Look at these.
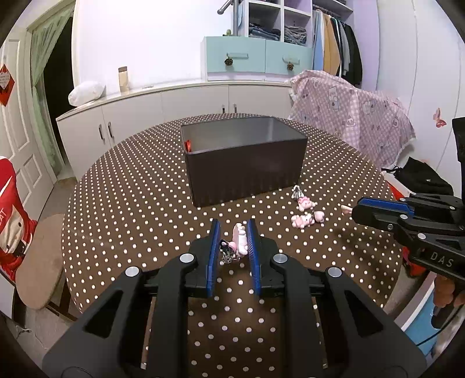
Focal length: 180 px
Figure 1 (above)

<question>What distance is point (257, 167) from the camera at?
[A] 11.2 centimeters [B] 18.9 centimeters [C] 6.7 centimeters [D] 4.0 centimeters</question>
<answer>[B]</answer>
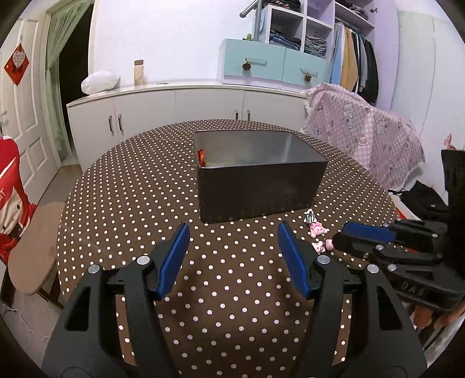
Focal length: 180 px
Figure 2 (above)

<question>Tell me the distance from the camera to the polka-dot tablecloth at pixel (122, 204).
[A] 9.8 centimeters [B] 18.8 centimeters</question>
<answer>[B]</answer>
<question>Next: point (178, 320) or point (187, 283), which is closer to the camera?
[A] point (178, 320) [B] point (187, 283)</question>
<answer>[A]</answer>
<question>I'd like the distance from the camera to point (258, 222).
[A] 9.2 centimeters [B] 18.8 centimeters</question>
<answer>[B]</answer>
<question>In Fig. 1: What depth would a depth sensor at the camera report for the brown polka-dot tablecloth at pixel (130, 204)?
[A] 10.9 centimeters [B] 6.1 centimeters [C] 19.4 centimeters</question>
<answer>[C]</answer>
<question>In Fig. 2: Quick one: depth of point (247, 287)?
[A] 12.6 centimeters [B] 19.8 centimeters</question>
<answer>[A]</answer>
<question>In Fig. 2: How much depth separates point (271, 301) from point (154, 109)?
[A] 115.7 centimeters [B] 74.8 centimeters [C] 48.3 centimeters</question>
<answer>[B]</answer>
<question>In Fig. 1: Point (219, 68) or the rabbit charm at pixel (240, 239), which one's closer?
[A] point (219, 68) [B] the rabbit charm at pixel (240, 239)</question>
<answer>[B]</answer>
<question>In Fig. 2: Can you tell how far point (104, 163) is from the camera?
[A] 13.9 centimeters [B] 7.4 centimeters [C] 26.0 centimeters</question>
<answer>[C]</answer>
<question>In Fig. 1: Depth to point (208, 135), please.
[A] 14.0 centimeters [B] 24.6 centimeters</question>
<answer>[B]</answer>
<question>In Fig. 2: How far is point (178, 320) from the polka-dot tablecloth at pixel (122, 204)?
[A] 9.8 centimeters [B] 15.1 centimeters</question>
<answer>[B]</answer>
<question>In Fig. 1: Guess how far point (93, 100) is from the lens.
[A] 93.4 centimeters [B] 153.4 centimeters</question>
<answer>[A]</answer>
